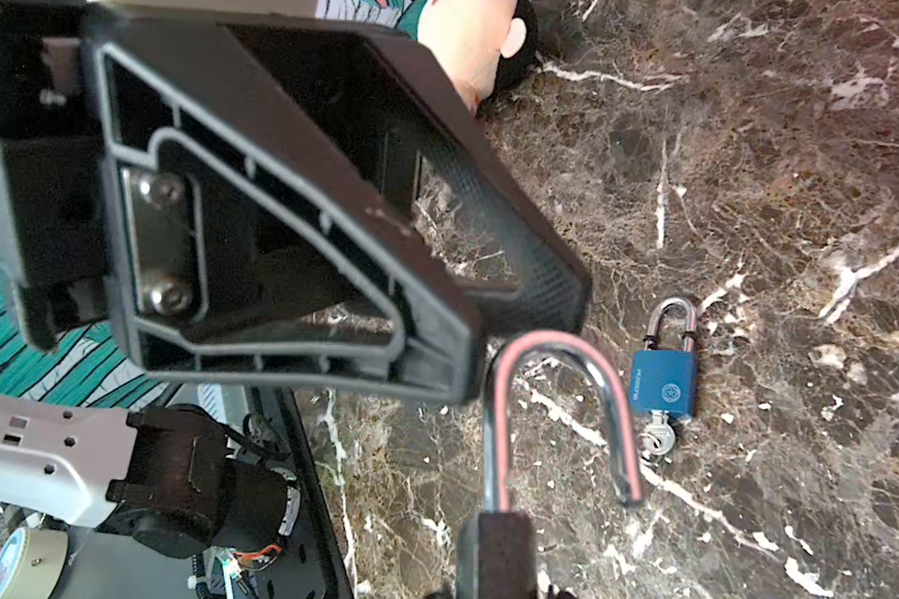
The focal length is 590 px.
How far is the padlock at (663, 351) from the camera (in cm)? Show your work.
Actual span ≈ 7.6 cm
Edge pixels: (660, 420), (666, 298)
Apparent span = √((666 - 660)² + (420 - 298)²) = 122 px
Depth = focal length × actual span / apparent span = 590 × 7.6 / 122 = 36.8 cm
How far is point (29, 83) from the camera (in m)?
0.107
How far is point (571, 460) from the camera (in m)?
0.373
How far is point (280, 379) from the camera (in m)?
0.110
